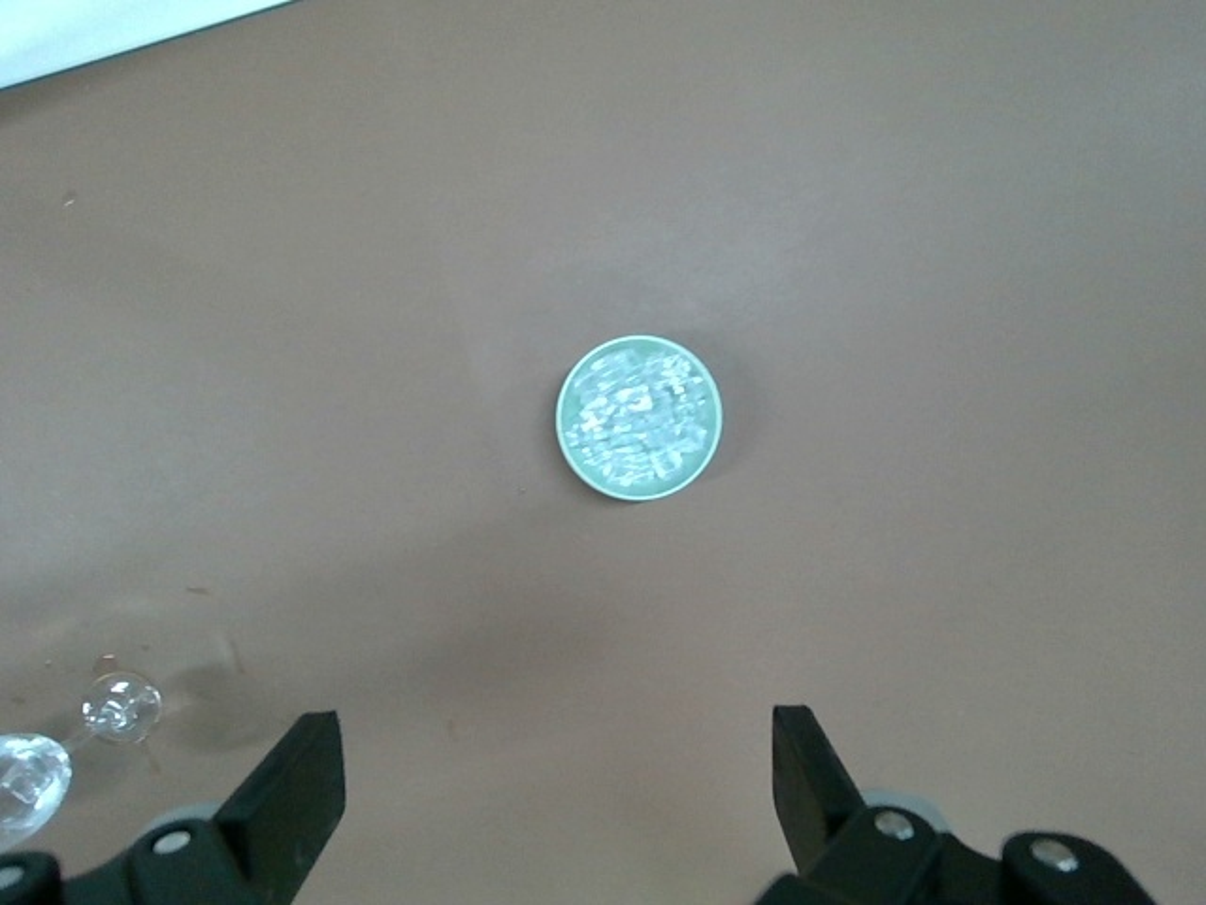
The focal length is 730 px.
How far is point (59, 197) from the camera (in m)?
0.623
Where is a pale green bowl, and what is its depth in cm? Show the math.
Position in the image: (709, 419)
Endpoints: (556, 418), (722, 418)
Size in the image = 722 - 556 = 166 px
Physical size ~ 13.7 cm
Depth = focal length * physical size / size in the image = 730 * 13.7 / 166 = 60.2 cm
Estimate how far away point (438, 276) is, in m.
0.635
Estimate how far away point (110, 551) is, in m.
0.653
